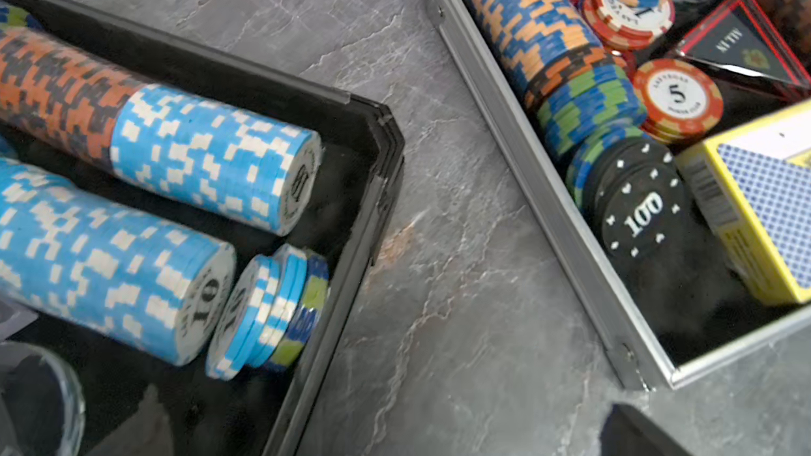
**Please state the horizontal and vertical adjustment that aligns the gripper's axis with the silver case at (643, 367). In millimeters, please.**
The gripper should go 96 millimeters right and 37 millimeters down.

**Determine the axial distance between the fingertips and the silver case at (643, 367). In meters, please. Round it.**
Something like 0.05 meters.

